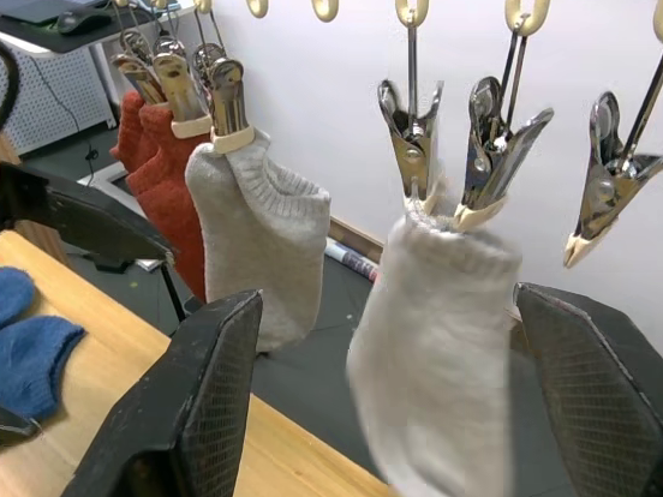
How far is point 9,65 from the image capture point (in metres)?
0.22

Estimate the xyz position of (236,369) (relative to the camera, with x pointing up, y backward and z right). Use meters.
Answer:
(-0.021, -0.083, -0.017)

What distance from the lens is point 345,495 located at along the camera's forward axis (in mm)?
304

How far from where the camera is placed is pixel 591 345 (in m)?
0.07

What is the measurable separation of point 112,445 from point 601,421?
70 millimetres

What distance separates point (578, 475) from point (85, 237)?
19.0 centimetres

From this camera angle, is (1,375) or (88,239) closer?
(88,239)

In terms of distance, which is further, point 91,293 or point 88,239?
point 91,293

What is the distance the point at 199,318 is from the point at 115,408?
0.02 m

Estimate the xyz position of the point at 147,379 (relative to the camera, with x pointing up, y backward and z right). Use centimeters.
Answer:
(-2.0, -7.1, -2.8)

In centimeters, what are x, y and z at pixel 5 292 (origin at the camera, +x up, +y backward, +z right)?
(-3.8, -40.8, -27.9)

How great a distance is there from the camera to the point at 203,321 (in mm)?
85

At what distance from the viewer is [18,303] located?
40.1cm

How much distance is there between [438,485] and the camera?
289mm

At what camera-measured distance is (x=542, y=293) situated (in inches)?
3.73

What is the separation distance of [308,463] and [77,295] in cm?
25.8

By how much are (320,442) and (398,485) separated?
62 millimetres

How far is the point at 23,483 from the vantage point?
31.3cm

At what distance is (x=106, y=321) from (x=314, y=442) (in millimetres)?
211

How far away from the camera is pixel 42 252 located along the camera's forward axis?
46.3 cm
